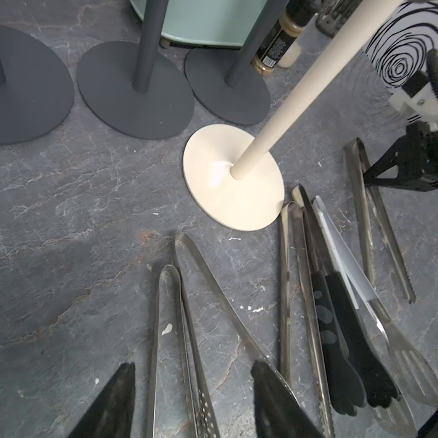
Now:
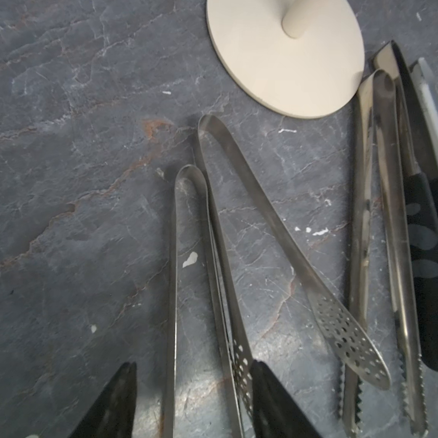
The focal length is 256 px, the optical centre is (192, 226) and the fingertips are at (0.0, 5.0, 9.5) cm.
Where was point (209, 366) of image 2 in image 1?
[178, 411]
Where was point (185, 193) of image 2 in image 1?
[165, 281]
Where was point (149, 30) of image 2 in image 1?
[146, 174]
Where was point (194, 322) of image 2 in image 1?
[168, 377]
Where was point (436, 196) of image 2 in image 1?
[330, 287]
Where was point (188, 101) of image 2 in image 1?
[169, 219]
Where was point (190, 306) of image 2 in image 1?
[166, 364]
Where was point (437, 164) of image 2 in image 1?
[332, 263]
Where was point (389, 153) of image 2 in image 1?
[301, 254]
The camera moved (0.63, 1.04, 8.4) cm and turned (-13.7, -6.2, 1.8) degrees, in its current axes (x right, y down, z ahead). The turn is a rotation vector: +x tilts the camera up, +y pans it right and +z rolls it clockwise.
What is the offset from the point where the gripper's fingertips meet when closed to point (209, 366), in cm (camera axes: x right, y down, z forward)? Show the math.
Same point in image 1: (178, 411)
Lens distortion: small, but non-square pixels can throw off triangulation
Depth ≈ 15.0 cm
Right of the camera ≈ 1.0 cm
Down from the camera ≈ 7.7 cm
From the fingertips = (right, down, depth) − fingertips = (1.0, 7.7, 15.0) − (0.0, 5.0, 9.5) = (1.0, 2.7, 5.5) cm
Would the fingertips close on that exact spot? no
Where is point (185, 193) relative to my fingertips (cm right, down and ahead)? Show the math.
Same point in image 1: (165, 281)
Lens distortion: small, but non-square pixels can throw off triangulation
Depth ≈ 16.4 cm
Right of the camera = (x − centre x) × depth / focal length = (185 − 192) × 16.4 / 256 = -0.4 cm
Down from the camera = (y − centre y) × depth / focal length = (193 − 226) × 16.4 / 256 = -2.1 cm
From the fingertips = (right, down, depth) − fingertips = (-0.4, -2.1, 16.4) − (0.0, 5.0, 9.5) = (-0.4, -7.1, 6.9) cm
Would the fingertips close on that exact spot? no
